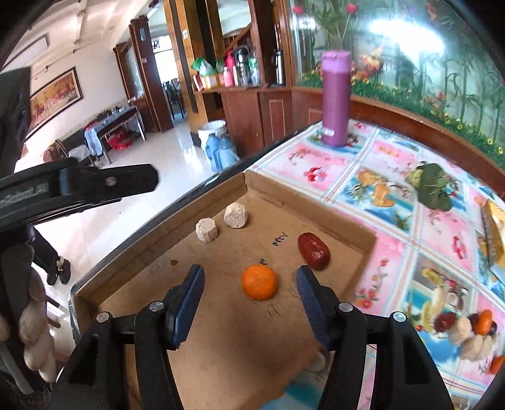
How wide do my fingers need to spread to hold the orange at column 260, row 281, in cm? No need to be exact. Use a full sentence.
A grasp on the orange at column 260, row 281 requires a jaw opening of about 3 centimetres.
